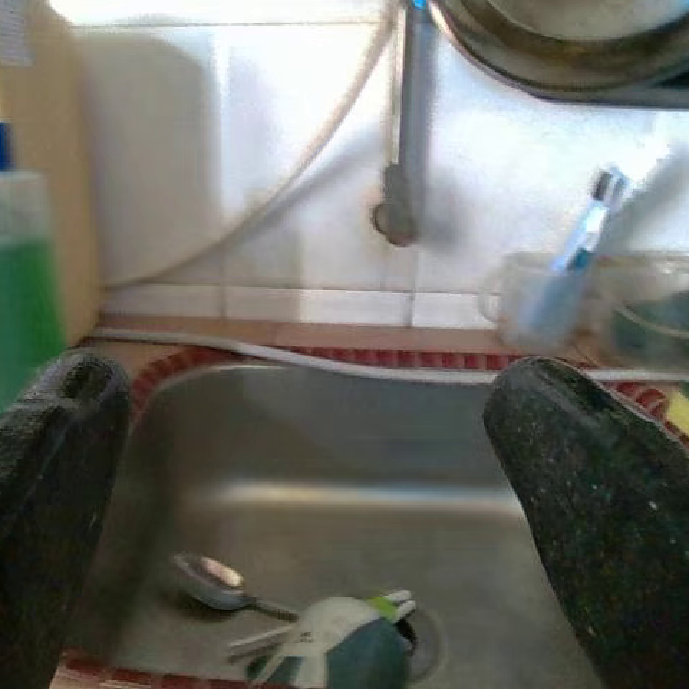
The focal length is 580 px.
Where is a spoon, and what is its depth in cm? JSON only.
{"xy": [205, 577], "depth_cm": 43.8}
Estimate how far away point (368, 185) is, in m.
0.522
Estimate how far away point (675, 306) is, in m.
0.429
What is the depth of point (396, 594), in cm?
44.8
